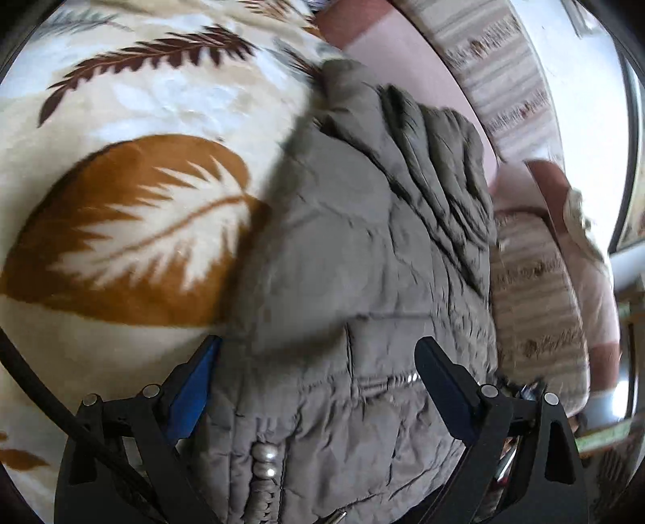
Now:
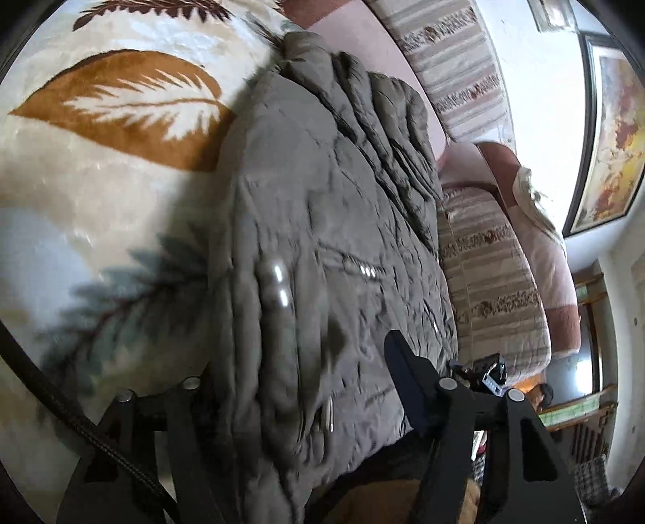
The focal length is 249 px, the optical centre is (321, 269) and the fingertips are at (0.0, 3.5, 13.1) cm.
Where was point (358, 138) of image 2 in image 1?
[413, 199]
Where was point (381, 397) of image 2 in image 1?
[407, 487]
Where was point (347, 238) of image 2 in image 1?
[394, 355]
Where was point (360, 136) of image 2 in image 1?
[415, 197]
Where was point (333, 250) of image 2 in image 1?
[377, 378]
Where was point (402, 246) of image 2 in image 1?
[454, 312]
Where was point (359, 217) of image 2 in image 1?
[411, 315]
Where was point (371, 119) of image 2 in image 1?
[428, 177]
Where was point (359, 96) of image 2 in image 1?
[415, 151]
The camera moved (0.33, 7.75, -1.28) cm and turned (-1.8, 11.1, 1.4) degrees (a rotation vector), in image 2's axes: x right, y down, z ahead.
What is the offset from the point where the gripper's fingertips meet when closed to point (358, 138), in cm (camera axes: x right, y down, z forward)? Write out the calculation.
Match in image 1: (413, 199)
Lens distortion: too large to triangulate
Estimated depth ≈ 27.7 cm
Right of the camera ≈ 4.6 cm
Down from the camera ≈ -16.3 cm
Offset = (right, down, depth) - fingertips = (4.6, -16.3, 27.7) - (0.0, 3.5, 13.1) = (4.6, -19.8, 14.6) cm
Between the fingers? no
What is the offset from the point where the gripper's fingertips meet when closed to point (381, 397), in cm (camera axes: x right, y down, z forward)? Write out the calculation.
Match in image 1: (407, 487)
Lens distortion: too large to triangulate
Estimated depth ≈ 16.5 cm
Right of the camera ≈ 4.6 cm
Down from the camera ≈ 9.7 cm
Offset = (right, down, depth) - fingertips = (4.6, 9.7, 16.5) - (0.0, 3.5, 13.1) = (4.6, 6.2, 3.4) cm
Between the fingers? no
